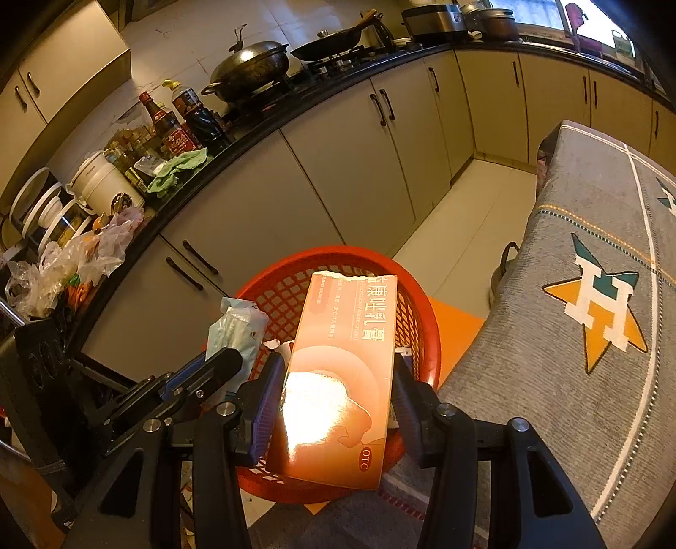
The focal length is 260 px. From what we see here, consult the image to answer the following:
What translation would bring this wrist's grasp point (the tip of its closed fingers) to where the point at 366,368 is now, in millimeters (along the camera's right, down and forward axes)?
(12, -5, -26)

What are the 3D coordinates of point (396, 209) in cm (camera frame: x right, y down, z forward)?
(25.9, -33.6, 99.8)

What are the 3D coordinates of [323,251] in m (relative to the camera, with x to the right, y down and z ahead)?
(-0.009, -0.036, 0.229)

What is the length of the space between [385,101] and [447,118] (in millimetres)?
486

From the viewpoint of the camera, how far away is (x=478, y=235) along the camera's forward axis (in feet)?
3.361

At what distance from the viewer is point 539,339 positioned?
0.381 ft

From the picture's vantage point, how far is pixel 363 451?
0.275 ft

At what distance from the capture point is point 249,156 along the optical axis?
54.0cm

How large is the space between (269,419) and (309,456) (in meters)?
0.022

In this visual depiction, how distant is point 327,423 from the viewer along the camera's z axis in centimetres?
9.2

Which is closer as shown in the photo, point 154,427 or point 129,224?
point 154,427

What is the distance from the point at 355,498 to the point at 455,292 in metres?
0.957

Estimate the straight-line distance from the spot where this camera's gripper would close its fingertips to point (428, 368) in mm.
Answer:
52

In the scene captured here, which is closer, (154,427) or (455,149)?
(154,427)

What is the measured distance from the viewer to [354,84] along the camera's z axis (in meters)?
0.610

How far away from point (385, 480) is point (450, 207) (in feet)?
4.337

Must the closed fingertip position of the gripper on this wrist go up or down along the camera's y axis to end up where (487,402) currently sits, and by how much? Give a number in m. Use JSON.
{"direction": "down", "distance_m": 0.024}

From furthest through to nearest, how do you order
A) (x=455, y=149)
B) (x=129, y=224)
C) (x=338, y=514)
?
(x=455, y=149), (x=129, y=224), (x=338, y=514)

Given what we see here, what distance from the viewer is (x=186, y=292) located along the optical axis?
1.905 ft

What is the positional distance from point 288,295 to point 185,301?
0.464 meters

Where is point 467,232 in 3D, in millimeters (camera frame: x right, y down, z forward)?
(618, -272, 1055)

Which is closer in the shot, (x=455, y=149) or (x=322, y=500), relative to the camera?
(x=322, y=500)

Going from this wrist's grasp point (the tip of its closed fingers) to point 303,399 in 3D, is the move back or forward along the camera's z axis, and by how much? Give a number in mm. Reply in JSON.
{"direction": "back", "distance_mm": 30}

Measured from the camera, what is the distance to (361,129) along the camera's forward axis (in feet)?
2.321

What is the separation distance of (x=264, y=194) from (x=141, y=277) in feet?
1.215

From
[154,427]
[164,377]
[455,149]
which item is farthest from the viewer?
[455,149]

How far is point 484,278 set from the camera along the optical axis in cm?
91.1
